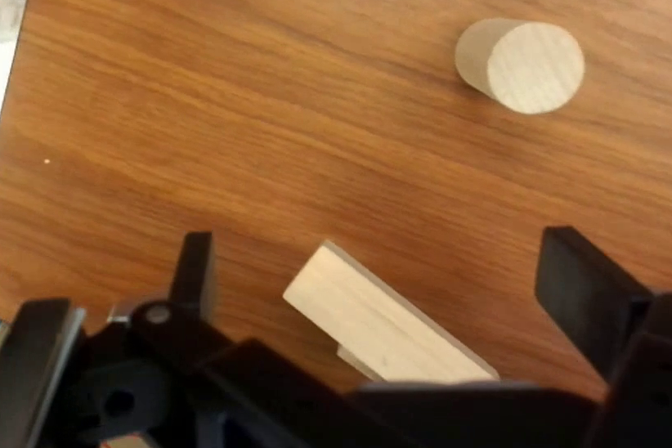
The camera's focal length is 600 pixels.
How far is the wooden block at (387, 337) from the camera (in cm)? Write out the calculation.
Actual span ≈ 3.2 cm
Edge pixels: (364, 367), (413, 305)
Apparent span = √((413 - 364)² + (367 - 305)²) = 79 px
Depth = focal length · actual span / apparent span = 600 · 3.2 / 79 = 24.3 cm
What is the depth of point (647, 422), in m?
0.08
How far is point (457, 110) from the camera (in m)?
0.27
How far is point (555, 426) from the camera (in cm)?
8.8
